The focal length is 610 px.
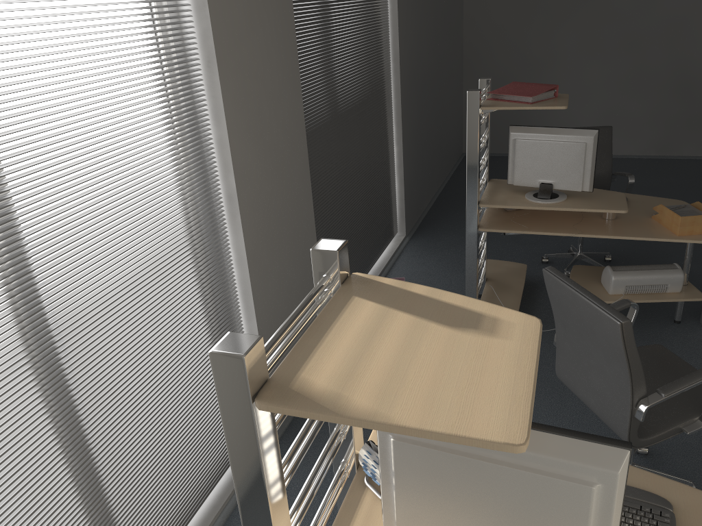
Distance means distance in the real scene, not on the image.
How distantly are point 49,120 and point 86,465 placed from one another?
1.11 metres

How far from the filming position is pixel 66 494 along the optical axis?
1.92 meters

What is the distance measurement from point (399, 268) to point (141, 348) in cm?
306

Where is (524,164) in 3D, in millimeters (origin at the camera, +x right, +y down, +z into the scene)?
(1062, -604, 3731)

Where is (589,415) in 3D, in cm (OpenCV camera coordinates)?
(126, 80, 321)

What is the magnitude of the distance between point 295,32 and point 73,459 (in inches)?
87.5

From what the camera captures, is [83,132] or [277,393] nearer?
[277,393]

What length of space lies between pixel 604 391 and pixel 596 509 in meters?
1.29

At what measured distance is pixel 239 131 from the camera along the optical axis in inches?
104

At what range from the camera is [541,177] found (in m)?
3.71

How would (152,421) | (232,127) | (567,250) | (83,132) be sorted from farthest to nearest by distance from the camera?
1. (567,250)
2. (232,127)
3. (152,421)
4. (83,132)

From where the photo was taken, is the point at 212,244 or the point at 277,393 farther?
the point at 212,244

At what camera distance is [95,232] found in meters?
1.98

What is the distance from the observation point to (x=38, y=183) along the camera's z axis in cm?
174

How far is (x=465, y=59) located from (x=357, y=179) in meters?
4.13

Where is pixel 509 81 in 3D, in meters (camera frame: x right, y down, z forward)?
(2.00, -2.30, 7.67)

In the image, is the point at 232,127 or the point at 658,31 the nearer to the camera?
the point at 232,127

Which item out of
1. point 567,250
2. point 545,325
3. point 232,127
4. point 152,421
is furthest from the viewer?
point 567,250

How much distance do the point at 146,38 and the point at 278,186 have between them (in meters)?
1.06

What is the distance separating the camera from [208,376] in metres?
2.68

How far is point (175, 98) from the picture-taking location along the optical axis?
2.30m

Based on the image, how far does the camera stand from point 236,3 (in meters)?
2.54

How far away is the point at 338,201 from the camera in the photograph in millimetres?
4053
